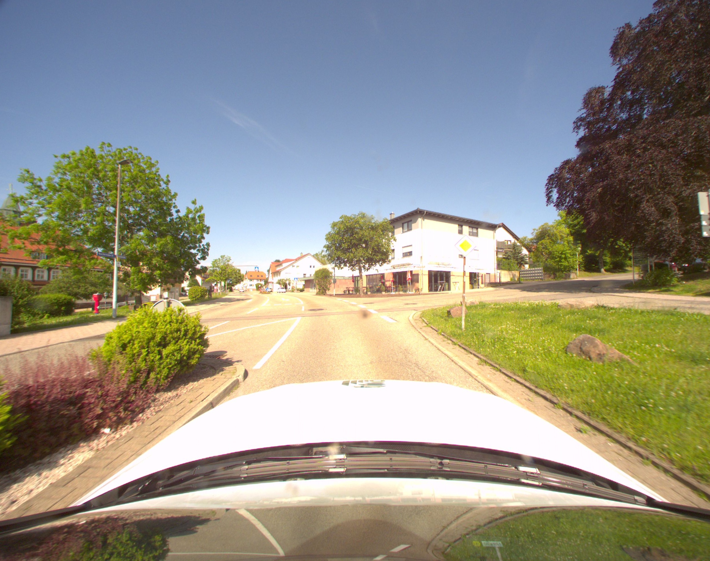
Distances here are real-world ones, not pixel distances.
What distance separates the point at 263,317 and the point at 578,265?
1414 inches

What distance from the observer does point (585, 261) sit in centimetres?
3649

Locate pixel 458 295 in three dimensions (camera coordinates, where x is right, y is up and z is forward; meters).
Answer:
(8.01, -1.33, 21.62)

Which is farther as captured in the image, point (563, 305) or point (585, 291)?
point (585, 291)

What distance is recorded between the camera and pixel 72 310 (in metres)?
19.5

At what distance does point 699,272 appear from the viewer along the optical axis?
15505 millimetres

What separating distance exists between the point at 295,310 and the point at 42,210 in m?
15.9

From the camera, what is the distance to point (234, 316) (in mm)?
13676

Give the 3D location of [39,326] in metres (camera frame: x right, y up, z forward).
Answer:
(-10.99, -1.61, 9.10)

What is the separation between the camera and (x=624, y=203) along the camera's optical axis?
14.2 metres

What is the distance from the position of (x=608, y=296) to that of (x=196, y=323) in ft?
63.3

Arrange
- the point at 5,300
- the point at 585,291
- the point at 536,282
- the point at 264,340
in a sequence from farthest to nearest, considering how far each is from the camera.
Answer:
1. the point at 536,282
2. the point at 585,291
3. the point at 5,300
4. the point at 264,340

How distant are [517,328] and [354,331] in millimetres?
4462

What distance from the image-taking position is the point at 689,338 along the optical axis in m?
4.42

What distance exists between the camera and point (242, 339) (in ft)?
25.1

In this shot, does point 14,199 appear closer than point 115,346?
No

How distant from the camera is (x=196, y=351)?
12.3ft

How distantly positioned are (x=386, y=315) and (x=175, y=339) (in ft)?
29.3

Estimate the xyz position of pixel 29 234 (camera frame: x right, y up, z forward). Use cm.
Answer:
(-1737, 229, 1396)

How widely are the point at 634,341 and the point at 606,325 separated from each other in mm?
1647

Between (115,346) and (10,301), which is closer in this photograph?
(115,346)

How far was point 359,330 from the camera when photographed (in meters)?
8.35

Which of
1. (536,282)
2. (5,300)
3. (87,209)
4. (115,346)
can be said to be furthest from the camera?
(536,282)
